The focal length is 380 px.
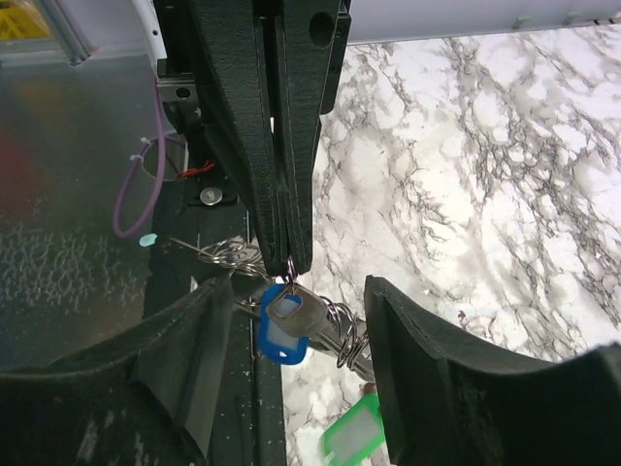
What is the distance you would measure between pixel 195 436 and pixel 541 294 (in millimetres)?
453

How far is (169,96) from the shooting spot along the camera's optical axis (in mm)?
165

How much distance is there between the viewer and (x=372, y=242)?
0.482 meters

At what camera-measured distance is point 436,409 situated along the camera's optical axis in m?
0.065

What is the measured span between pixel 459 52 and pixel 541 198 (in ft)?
1.056

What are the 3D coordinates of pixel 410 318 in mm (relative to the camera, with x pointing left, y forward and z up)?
(-24, 95, -21)

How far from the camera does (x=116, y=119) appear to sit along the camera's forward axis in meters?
0.602

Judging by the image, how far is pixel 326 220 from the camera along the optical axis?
50.0 cm

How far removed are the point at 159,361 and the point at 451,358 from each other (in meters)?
0.058

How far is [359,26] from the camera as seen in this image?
717 mm

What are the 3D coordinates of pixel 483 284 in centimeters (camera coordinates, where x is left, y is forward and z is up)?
(-20.2, 44.9, -5.8)

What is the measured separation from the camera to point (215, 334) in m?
0.120

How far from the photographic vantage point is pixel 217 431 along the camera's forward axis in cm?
37.8

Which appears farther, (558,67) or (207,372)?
(558,67)

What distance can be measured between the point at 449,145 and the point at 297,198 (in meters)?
0.495

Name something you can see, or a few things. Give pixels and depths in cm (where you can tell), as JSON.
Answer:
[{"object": "green key", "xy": [356, 438]}, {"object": "thin silvery keyring", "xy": [292, 267]}, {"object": "blue key", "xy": [286, 325], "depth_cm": 14.2}]

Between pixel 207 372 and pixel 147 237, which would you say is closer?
pixel 207 372

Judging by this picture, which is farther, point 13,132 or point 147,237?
point 13,132
